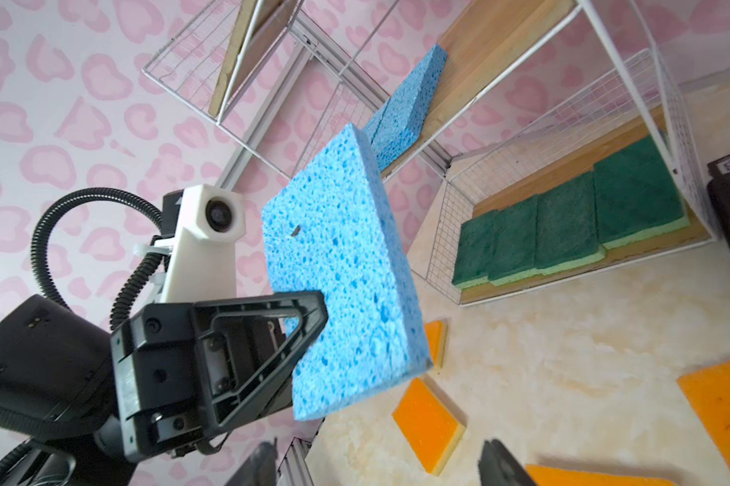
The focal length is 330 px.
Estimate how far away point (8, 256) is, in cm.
54.4
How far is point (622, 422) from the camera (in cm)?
29.2
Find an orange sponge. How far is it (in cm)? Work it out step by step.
Position in the image: (433, 430)
Endpoints: (409, 442), (446, 408)
Span in the image = sqrt((446 - 409)^2 + (442 - 408)^2) = 50 px
Actual span: about 7.1 cm
Depth = focal length * actual span / span in the image = 330 * 7.1 / 50 = 46.9 cm
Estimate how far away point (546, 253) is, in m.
0.400
